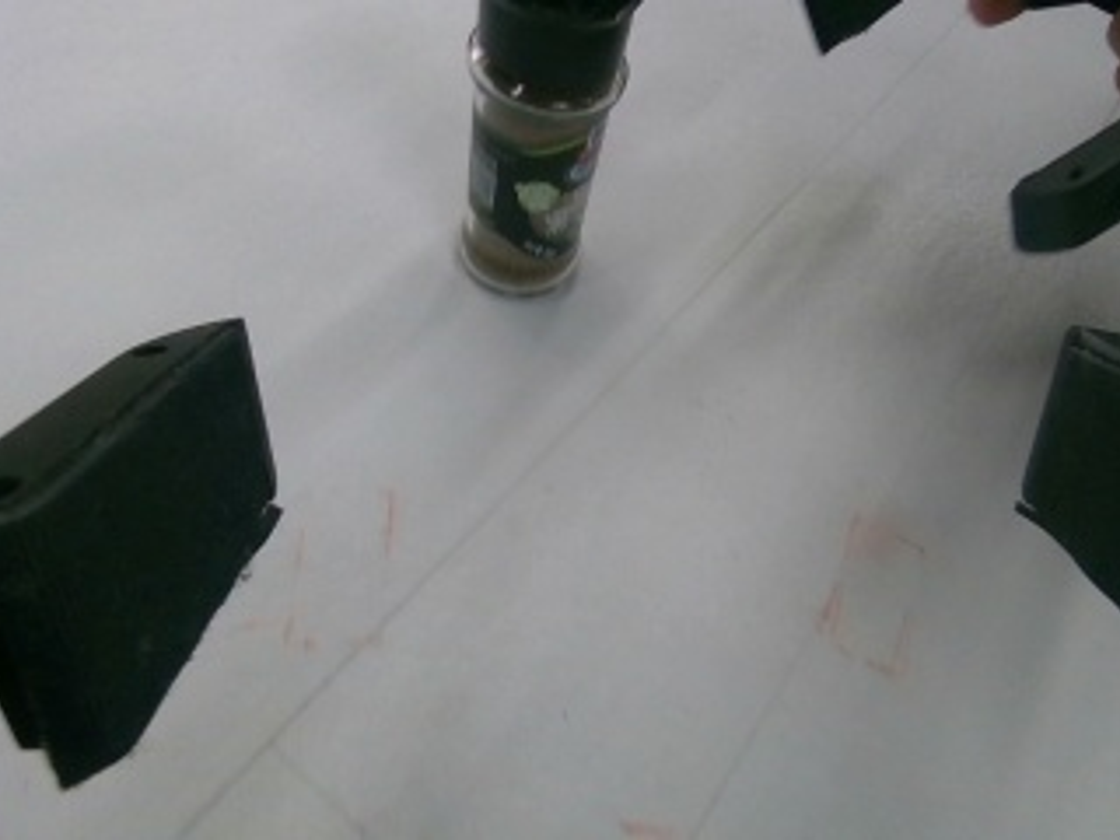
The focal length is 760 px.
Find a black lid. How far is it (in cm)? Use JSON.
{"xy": [554, 43], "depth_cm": 17.4}
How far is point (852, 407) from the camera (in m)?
0.258
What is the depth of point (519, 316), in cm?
25.1
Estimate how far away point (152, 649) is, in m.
0.069
